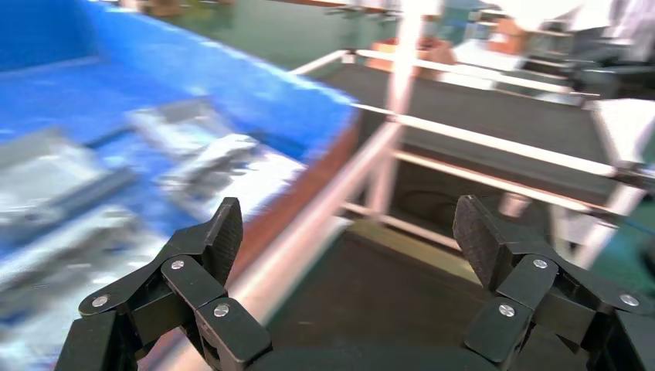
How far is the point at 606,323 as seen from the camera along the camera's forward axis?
3.47 inches

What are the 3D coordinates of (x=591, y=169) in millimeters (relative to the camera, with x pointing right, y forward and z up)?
(711, 900, 54)

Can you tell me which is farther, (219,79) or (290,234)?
(219,79)

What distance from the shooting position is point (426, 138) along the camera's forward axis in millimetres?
1052

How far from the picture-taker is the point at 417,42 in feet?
1.725

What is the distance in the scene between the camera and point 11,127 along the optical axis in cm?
37.8

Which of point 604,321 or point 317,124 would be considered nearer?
point 604,321

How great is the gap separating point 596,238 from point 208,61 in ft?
3.438

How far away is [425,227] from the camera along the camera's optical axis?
1.288 meters

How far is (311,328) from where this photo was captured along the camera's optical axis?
0.487 metres

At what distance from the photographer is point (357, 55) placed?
1.670 m

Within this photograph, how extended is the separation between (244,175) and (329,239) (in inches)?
11.73

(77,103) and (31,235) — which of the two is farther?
(77,103)

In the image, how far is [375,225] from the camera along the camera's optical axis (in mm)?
674

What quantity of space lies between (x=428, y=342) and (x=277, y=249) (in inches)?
11.73

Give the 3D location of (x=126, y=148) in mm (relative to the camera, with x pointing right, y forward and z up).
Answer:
(-236, 390, 49)

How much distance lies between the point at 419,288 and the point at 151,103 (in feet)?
1.633
